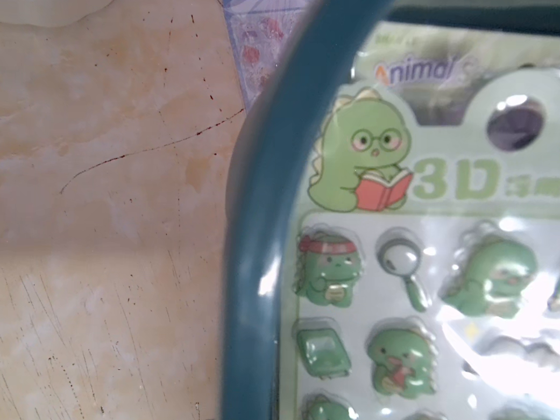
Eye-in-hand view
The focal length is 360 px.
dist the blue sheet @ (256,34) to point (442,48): 18.7 centimeters
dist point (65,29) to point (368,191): 20.6 centimeters
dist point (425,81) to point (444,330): 5.4 centimeters
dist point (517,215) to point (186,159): 16.8 centimeters
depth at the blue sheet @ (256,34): 24.7 centimeters
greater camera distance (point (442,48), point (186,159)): point (186,159)
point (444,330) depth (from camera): 9.2 centimeters
